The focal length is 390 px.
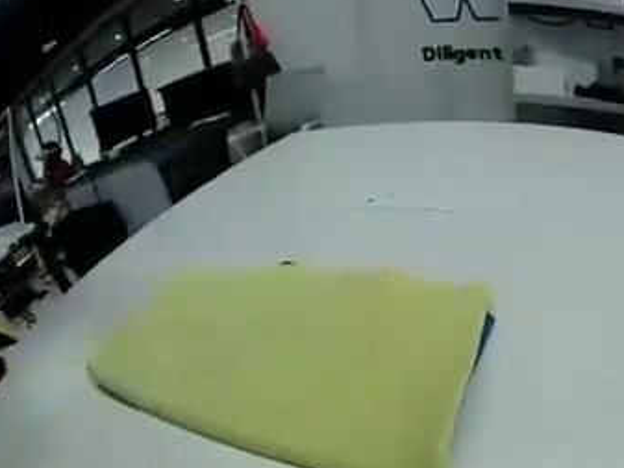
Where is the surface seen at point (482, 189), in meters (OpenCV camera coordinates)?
(0.256, -0.078, 0.559)

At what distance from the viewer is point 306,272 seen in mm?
431

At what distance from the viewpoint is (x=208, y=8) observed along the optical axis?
3284 millimetres

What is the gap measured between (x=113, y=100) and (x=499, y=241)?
2.974 metres

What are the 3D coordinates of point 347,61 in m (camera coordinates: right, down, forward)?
(0.202, -1.179, 2.460)

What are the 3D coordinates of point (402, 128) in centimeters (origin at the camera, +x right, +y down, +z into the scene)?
(23.8, -29.8, 103.1)

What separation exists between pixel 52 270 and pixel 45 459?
683 mm

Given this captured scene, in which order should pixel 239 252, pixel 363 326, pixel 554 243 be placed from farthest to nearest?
1. pixel 239 252
2. pixel 554 243
3. pixel 363 326

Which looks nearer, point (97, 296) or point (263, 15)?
point (97, 296)

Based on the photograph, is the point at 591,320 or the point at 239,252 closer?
the point at 591,320

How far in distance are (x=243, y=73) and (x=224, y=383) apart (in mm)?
2612

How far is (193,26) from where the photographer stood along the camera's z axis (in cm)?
342.8

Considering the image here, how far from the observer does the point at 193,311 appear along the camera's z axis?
1.377 ft

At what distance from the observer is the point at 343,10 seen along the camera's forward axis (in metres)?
2.299

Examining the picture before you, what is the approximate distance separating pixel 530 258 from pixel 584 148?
1.741ft

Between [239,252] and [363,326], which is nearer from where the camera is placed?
[363,326]

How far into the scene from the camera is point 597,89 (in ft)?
5.385

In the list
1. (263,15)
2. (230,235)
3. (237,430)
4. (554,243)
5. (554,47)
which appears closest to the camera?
(237,430)

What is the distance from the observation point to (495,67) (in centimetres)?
226.3

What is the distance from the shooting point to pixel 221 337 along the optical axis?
1.197 ft

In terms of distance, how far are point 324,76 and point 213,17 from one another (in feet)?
6.160

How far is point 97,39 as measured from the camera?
3.905 metres

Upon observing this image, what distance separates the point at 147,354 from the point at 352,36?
98.50 inches
